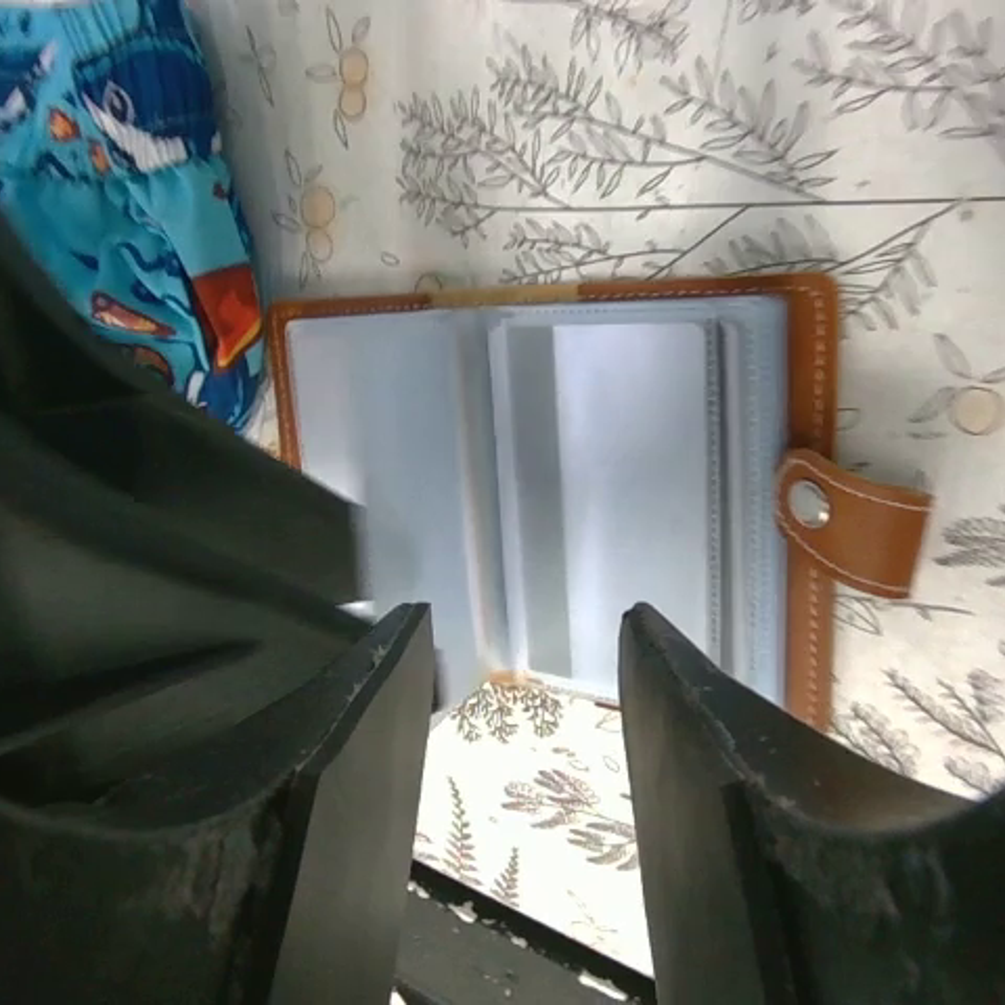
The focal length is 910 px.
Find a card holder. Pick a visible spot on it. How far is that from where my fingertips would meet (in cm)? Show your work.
Where the fingertips would meet: at (523, 624), depth ≈ 14.9 cm
Card holder: at (572, 434), depth ≈ 20.9 cm
Forward = object depth - fingertip depth = 20.9 - 14.9 = 6.0 cm
Right of the fingertips ≈ 1.1 cm
Down from the fingertips ≈ -3.6 cm
Distance = √(forward² + right² + down²) = √(6.0² + 1.1² + (-3.6)²) = 7.1 cm
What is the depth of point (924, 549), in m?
0.183
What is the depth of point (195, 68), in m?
0.237
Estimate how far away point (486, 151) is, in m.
0.214
